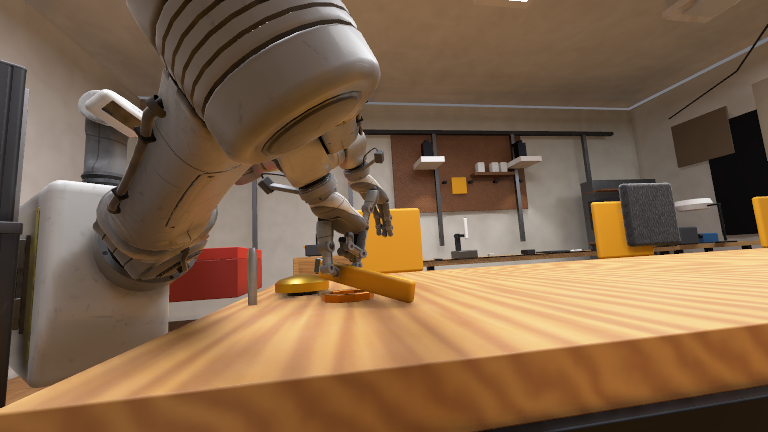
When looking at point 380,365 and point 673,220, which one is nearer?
point 380,365

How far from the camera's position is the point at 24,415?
0.603 ft

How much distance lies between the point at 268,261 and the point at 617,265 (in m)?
4.488

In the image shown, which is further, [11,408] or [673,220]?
[673,220]

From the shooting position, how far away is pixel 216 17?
5.36 inches

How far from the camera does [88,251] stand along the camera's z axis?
0.453 meters

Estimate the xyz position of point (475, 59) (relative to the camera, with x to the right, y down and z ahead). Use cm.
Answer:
(127.4, -217.9, 451.7)

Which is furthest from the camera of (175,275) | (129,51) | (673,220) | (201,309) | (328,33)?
(201,309)

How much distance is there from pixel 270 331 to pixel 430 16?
410.8cm

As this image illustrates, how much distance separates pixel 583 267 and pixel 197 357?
1157mm

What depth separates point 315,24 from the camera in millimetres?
148

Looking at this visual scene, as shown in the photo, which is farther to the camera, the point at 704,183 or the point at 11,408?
the point at 704,183

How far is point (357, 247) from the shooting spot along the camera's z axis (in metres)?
0.569

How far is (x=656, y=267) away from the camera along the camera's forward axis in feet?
2.987

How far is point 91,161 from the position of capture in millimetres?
581

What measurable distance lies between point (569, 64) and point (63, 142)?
6382mm

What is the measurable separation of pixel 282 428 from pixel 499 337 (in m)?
0.181

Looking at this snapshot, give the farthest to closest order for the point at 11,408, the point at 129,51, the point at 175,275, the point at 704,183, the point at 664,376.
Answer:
1. the point at 704,183
2. the point at 129,51
3. the point at 175,275
4. the point at 664,376
5. the point at 11,408

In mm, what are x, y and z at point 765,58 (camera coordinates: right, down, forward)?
(5047, -2084, 4292)

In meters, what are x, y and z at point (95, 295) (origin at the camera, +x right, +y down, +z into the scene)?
(-0.403, 0.111, 0.453)

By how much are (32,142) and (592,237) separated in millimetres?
7014

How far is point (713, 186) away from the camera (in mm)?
4854

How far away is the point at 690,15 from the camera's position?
350.0 cm
